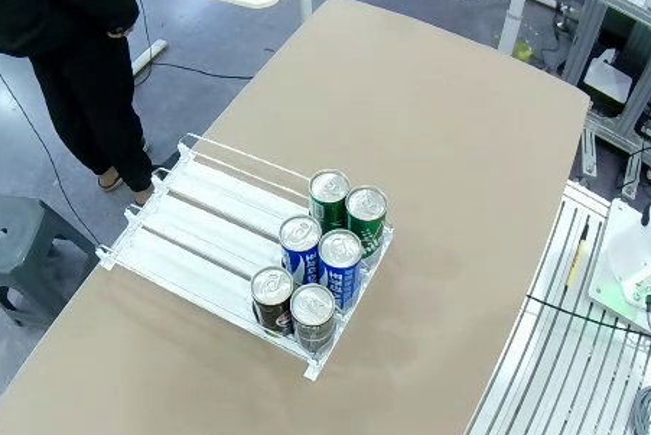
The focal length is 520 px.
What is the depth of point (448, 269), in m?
0.726
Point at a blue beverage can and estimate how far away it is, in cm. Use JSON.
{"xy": [302, 231], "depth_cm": 61.5}
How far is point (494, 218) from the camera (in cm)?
75.0
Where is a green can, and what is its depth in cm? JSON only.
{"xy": [365, 203], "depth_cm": 62.0}
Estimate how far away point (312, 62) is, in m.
0.925
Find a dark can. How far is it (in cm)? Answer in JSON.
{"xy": [273, 285], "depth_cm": 61.0}
